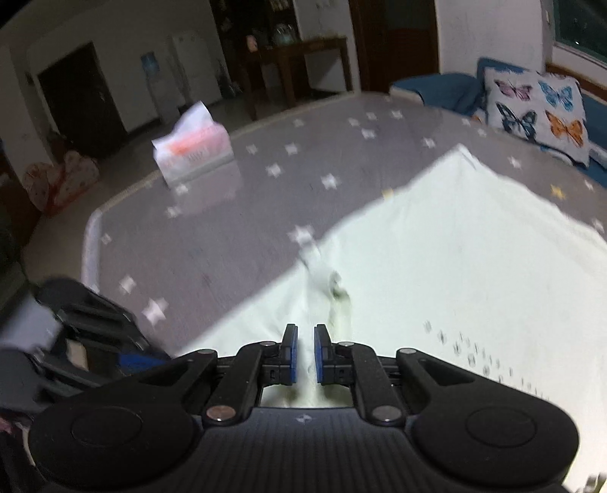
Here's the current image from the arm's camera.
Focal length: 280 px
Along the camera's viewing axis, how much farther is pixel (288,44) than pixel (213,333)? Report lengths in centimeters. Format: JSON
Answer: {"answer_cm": 166.8}
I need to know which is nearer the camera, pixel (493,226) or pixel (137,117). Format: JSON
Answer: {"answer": "pixel (493,226)"}
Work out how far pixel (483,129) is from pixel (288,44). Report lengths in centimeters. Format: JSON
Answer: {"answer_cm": 220.0}
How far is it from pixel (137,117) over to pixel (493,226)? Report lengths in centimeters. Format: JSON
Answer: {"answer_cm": 517.6}
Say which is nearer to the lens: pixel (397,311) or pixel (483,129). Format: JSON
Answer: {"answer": "pixel (397,311)"}
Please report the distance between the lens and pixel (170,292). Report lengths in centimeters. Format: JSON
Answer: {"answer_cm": 25.1}
